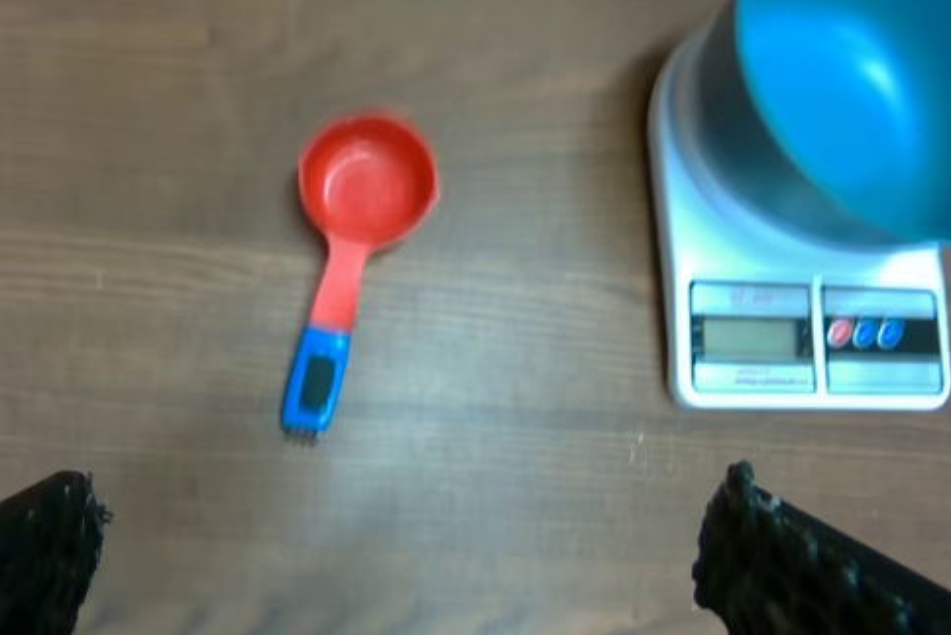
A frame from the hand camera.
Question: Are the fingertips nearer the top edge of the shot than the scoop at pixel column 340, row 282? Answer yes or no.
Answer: no

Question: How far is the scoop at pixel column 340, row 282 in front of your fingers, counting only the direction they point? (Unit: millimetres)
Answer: 191 millimetres

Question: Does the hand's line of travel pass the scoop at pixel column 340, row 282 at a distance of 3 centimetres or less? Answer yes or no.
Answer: no

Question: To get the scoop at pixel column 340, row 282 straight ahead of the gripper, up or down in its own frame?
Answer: down

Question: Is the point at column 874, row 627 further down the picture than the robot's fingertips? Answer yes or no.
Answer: yes

